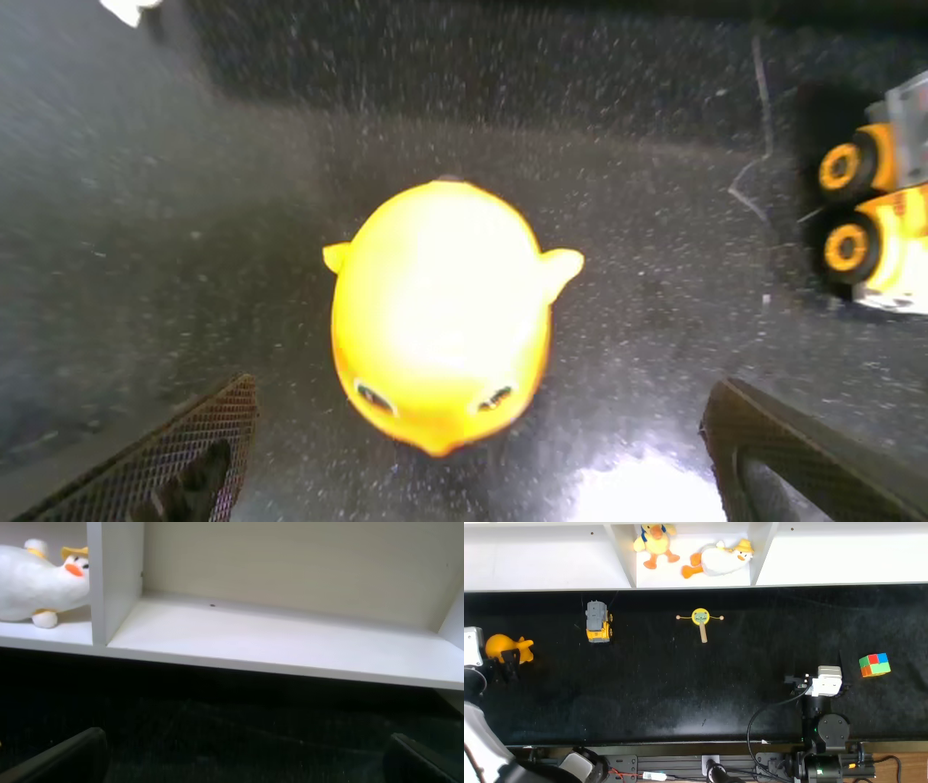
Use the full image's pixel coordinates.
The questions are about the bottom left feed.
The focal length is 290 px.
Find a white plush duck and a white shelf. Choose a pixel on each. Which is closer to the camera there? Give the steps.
White plush duck: pixel (26, 582), depth: about 27.6 cm
White shelf: pixel (300, 640), depth: about 38.8 cm
Compare the depths: 27.6 < 38.8
Closer: white plush duck
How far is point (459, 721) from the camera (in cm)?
44.4
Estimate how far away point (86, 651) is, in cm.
28.6
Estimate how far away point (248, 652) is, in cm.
32.7
